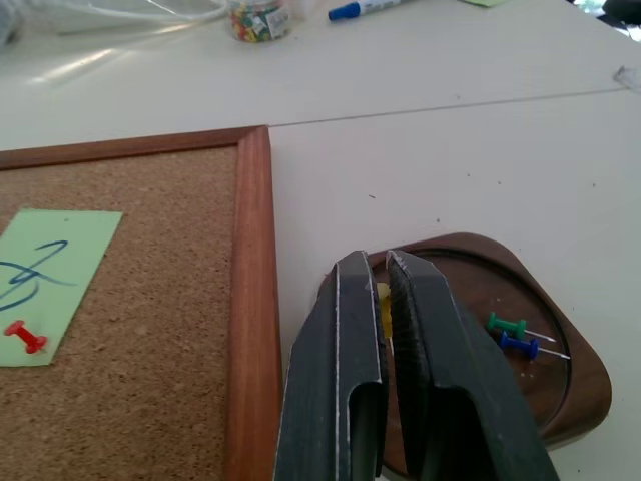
- further back: the red pushpin @ <25, 338> or the spot at <223, 452>: The red pushpin @ <25, 338>
- the tray @ <546, 385> depth (from camera): 0.14 m
- measured depth of the spot at <298, 141>: 0.25 m
- farther from viewpoint the spot at <66, 39> vs the spot at <20, 148>: The spot at <66, 39>
- sensor-to-spot at <565, 309> distance: 0.16 m
- measured depth of the spot at <565, 463>: 0.13 m
- the spot at <222, 344> z distance from camera: 0.15 m
